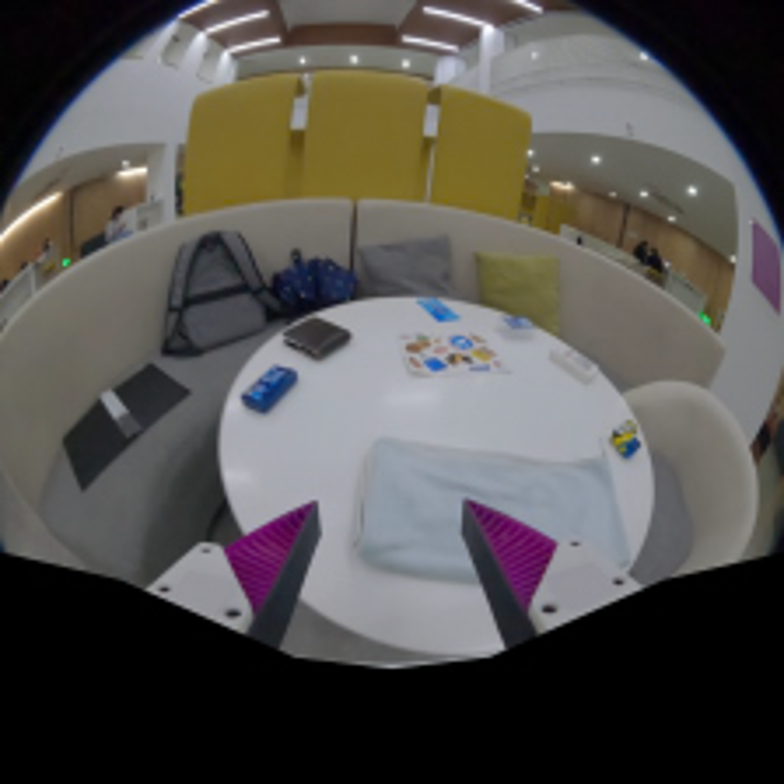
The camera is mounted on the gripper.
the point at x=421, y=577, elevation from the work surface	0 mm
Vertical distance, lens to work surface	329 mm
